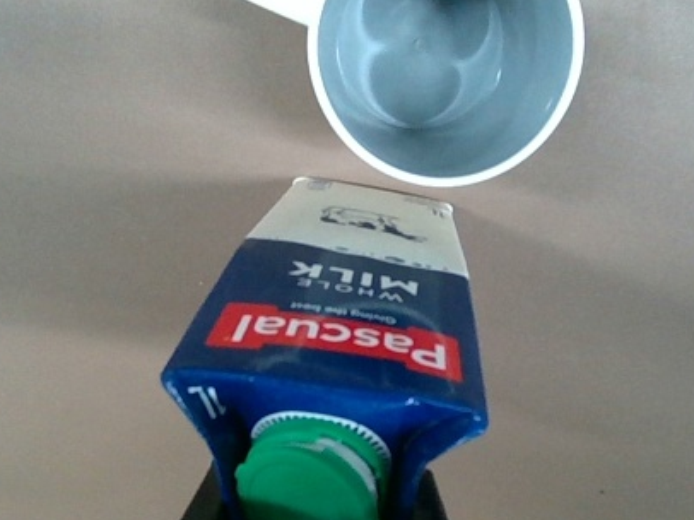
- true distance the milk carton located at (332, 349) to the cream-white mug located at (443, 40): 0.189 meters
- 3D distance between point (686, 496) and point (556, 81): 0.272 meters
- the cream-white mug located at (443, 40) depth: 0.288 meters
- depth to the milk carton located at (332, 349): 0.144 meters
